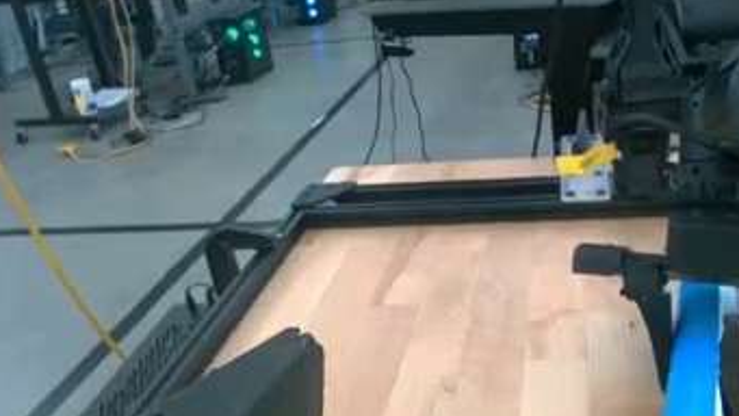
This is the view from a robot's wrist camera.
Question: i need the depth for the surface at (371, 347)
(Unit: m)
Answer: 0.572 m

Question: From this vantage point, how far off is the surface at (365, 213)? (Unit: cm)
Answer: 77.4 cm

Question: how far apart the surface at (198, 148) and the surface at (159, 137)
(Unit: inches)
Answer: 16.6 in

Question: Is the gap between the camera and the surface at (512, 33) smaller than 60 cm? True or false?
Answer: False

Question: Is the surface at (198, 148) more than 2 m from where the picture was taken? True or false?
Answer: True

